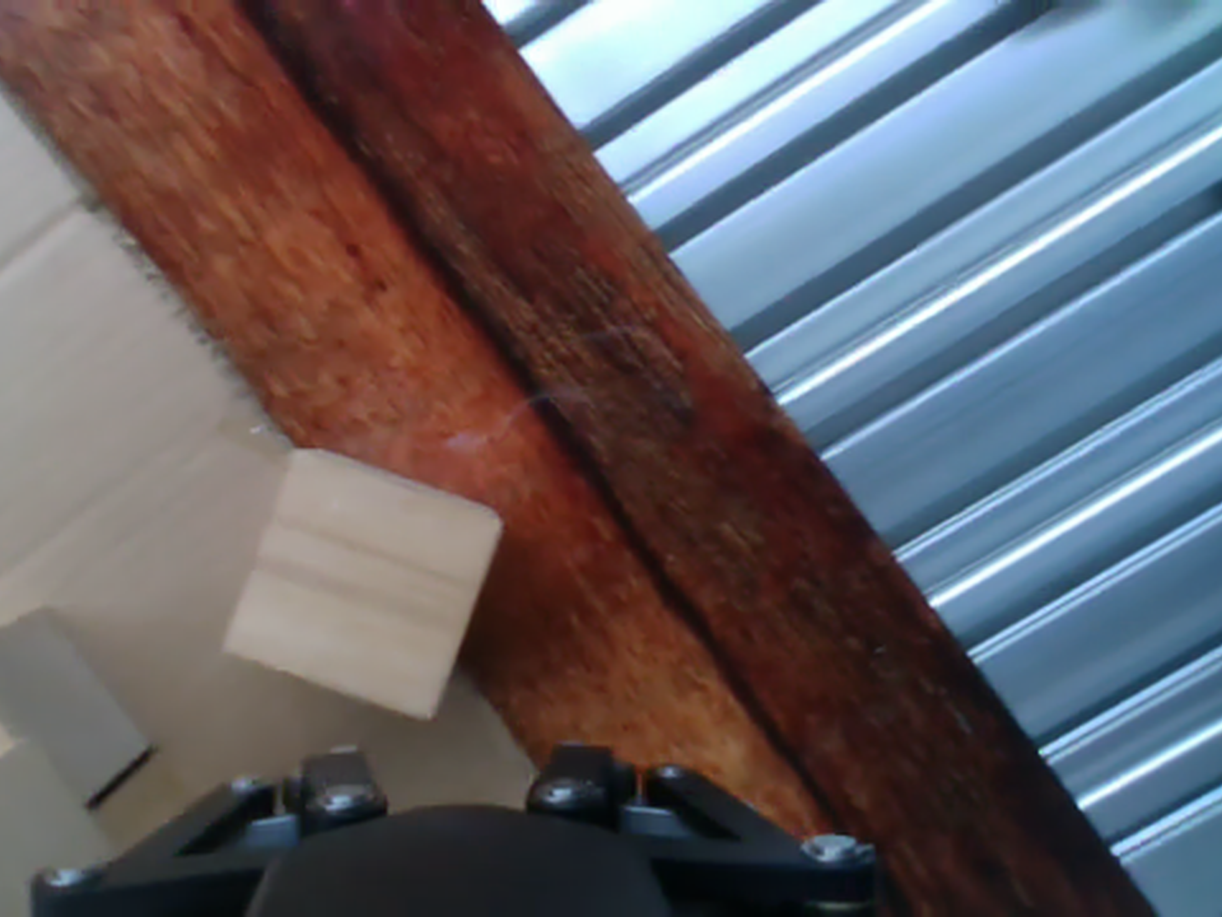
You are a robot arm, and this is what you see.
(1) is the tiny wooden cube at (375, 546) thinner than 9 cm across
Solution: yes
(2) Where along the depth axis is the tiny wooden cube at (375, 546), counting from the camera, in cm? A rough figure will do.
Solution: Maybe 31 cm.
